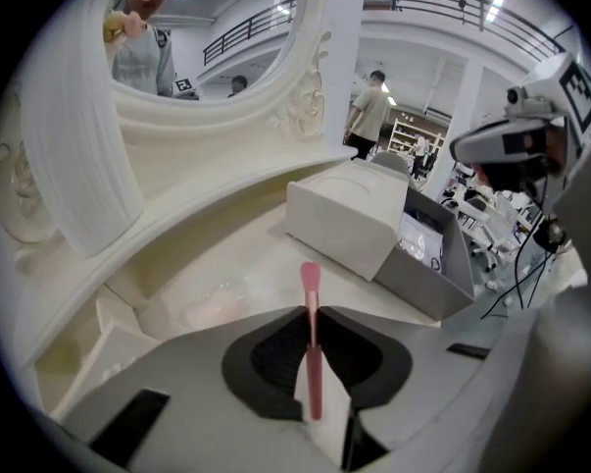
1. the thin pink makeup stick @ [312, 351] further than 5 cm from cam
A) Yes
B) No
A)
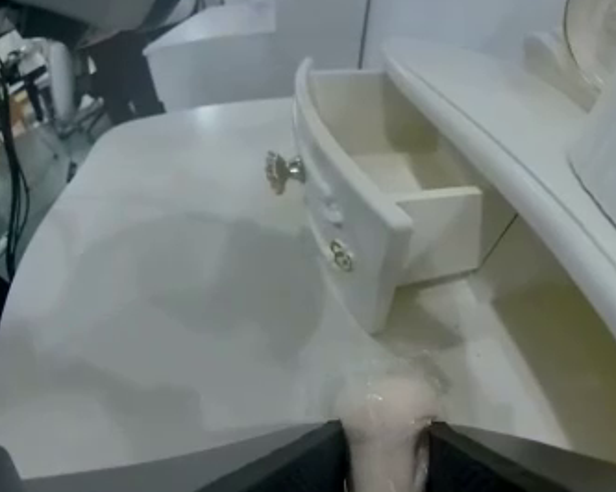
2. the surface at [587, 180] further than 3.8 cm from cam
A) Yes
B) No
A)
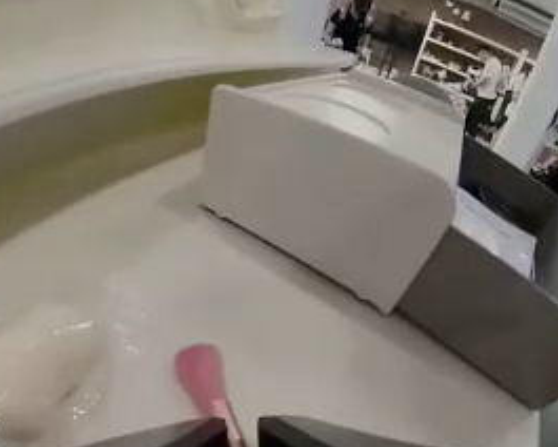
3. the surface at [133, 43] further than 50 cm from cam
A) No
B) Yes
A)
